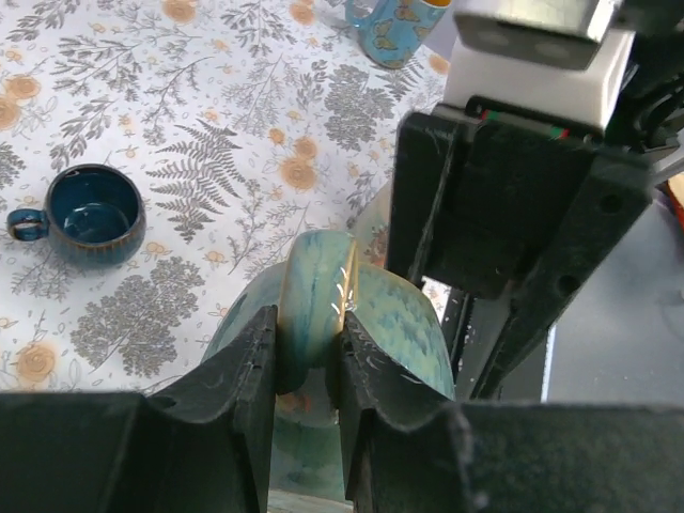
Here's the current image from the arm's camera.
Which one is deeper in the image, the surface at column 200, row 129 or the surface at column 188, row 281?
That's the surface at column 200, row 129.
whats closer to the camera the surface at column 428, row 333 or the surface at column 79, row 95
The surface at column 428, row 333 is closer.
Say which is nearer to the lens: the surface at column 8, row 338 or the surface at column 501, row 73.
Closer: the surface at column 501, row 73
